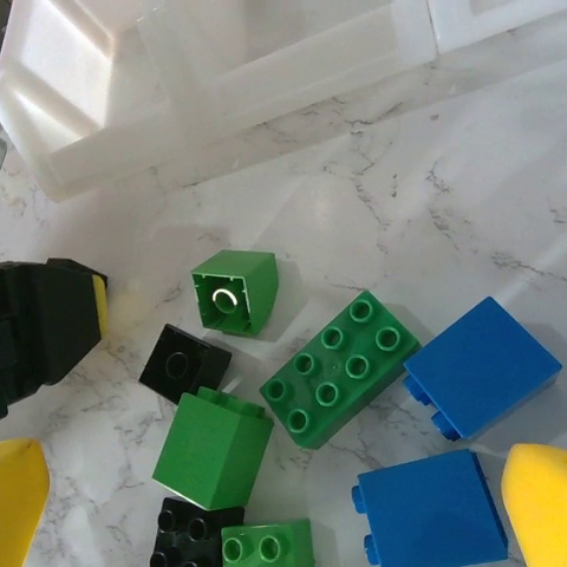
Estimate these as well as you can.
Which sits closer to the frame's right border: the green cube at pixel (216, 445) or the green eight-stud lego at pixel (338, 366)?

The green eight-stud lego

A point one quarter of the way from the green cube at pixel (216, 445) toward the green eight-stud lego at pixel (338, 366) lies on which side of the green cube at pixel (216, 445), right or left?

Right

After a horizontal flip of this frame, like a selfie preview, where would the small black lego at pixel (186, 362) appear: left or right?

Right

